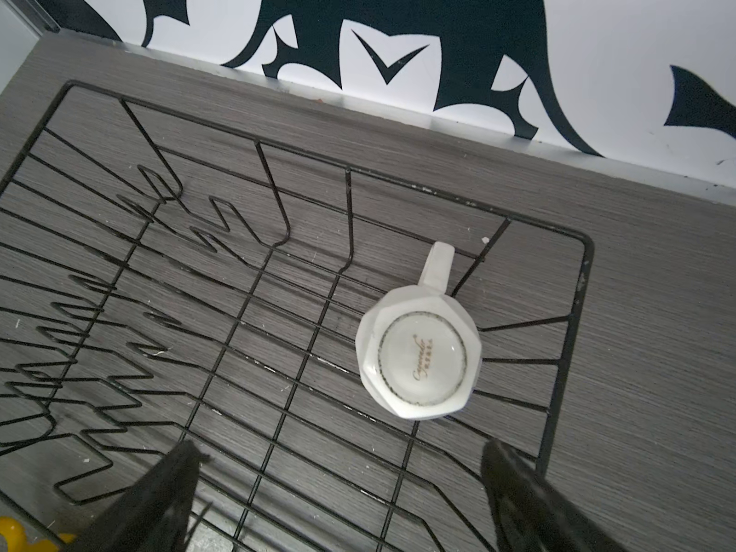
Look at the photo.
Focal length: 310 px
greater camera distance (pixel (678, 431), pixel (108, 172)) ... pixel (108, 172)
pixel (600, 446) depth (from camera) ... 28 centimeters
pixel (51, 61) range from camera ... 43 centimeters
measured depth of pixel (263, 96) ... 40 centimeters
pixel (616, 95) depth value ... 32 centimeters
depth reading for pixel (330, 496) ... 27 centimeters
d(pixel (616, 95), pixel (330, 496)) ... 44 centimeters
